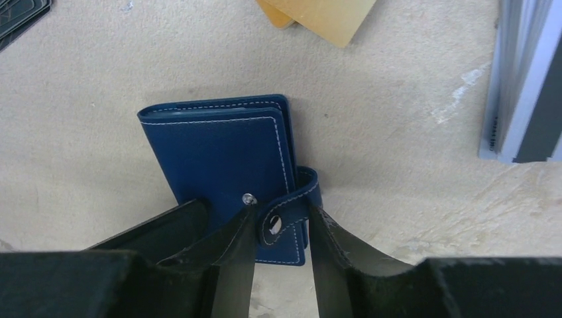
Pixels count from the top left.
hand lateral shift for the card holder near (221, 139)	Left: 0.029 m
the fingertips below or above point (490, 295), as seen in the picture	Above
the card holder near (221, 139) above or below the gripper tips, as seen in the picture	Above
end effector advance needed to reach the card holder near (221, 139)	0.020 m
